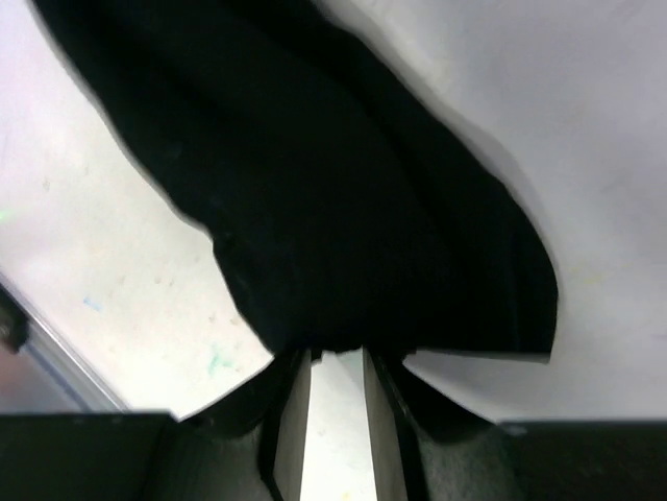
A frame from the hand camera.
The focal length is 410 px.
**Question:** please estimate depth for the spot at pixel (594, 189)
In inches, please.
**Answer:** Approximately 3.7 inches

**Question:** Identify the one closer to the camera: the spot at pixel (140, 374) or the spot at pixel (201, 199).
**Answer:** The spot at pixel (201, 199)

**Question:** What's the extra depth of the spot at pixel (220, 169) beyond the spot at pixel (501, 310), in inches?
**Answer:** Approximately 0.9 inches

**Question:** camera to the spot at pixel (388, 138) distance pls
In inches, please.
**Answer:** Approximately 4.3 inches

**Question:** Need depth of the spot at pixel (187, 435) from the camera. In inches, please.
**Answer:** Approximately 1.5 inches

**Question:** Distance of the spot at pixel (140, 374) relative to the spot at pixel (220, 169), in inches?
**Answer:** Approximately 8.0 inches

